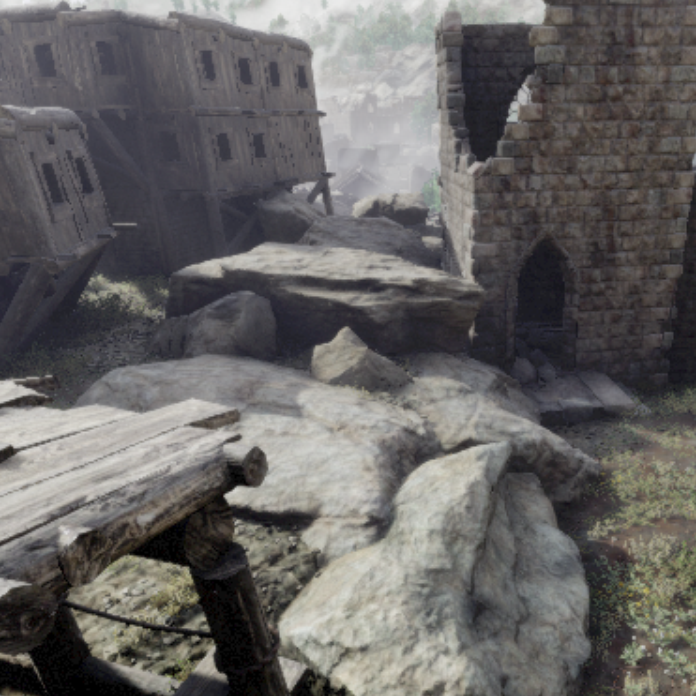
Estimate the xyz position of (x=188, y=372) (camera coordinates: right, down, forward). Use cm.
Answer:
(-298, 51, 1238)

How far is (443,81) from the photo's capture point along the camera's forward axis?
1878 cm

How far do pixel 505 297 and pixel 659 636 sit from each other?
10313 millimetres

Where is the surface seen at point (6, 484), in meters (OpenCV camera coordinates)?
(-1.89, 0.79, 3.75)

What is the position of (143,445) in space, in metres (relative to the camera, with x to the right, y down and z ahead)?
(-1.38, 0.70, 4.47)

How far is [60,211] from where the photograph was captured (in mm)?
15223

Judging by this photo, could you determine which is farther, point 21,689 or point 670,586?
point 670,586

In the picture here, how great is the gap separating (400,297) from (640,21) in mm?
8827

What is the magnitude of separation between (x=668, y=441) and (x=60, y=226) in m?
14.9

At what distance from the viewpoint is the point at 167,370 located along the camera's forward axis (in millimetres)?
12619

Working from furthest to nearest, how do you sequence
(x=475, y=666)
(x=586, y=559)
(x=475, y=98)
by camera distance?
(x=475, y=98), (x=586, y=559), (x=475, y=666)

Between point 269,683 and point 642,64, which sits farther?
point 642,64

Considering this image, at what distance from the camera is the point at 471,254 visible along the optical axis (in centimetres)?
1584

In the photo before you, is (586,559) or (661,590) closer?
(661,590)

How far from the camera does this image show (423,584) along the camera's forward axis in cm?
676

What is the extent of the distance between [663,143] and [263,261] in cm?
1090

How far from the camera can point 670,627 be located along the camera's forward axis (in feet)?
24.5

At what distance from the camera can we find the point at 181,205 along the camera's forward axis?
83.5ft

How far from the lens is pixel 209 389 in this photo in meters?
11.5

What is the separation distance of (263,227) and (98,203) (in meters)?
8.80

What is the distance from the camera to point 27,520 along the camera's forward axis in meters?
3.31

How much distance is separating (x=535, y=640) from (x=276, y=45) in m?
26.5

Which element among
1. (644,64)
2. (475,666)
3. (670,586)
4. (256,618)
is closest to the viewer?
(256,618)
